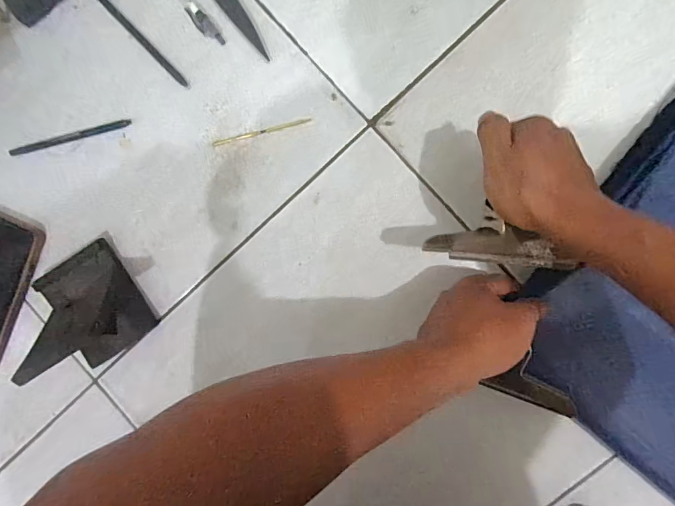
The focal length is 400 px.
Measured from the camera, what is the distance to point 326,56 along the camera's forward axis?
0.396 metres

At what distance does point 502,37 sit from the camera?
397 mm

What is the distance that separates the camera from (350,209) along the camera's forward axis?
1.325ft

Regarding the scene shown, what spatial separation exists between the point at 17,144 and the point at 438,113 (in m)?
0.448

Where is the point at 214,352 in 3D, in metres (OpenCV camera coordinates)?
(-0.126, 0.103, 0.408)

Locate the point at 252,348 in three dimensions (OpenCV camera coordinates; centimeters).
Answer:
(-8.5, 9.4, 39.5)

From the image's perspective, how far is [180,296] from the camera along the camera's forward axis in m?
0.416

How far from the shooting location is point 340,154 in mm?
405

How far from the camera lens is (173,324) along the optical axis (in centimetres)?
42.0

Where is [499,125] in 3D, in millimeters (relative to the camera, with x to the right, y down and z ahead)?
(125, -99, 319)

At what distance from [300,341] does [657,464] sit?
350 millimetres

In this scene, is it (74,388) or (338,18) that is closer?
(338,18)

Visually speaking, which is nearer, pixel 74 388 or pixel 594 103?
pixel 594 103

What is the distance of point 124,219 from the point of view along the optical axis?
0.420 meters

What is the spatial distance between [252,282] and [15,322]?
0.924 feet

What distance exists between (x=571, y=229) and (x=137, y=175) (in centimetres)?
40.0

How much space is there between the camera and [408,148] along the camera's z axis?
0.402m

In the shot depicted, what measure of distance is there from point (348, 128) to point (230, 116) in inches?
4.81

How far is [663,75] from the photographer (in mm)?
383

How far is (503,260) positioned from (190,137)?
32.2cm
